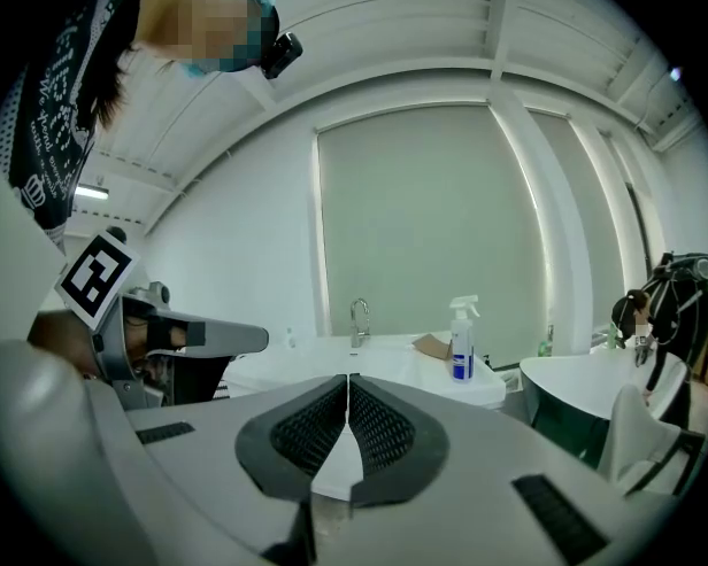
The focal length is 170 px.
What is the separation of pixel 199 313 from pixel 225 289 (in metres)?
0.616

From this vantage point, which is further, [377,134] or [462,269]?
[377,134]

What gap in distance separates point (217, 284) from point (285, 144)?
5.023ft

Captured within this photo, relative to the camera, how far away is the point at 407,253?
1132 mm

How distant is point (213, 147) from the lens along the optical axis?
58.46 inches

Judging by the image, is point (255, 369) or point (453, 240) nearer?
point (255, 369)

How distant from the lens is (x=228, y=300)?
1.371m

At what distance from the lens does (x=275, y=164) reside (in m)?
1.351

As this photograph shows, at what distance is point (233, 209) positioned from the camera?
145.3cm

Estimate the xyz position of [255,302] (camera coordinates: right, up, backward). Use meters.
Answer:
(-0.779, -0.154, -1.247)

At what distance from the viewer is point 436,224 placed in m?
1.093

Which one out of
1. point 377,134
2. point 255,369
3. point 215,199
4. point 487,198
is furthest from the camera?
point 215,199

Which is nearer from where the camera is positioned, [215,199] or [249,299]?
[249,299]

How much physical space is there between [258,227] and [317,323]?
95.9cm

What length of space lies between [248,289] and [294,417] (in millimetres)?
1488

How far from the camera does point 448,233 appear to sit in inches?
42.04

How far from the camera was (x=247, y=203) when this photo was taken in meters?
1.396

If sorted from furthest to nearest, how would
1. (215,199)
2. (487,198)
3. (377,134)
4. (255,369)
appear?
(215,199) > (377,134) > (487,198) > (255,369)

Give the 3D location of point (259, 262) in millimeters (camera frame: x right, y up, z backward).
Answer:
(-758, 168, -1267)

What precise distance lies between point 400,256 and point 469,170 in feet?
2.918

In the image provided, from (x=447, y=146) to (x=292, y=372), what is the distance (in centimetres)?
183.9

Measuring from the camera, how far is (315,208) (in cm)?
126.8

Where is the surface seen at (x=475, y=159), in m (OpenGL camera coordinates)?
(0.957, 0.980, -1.031)
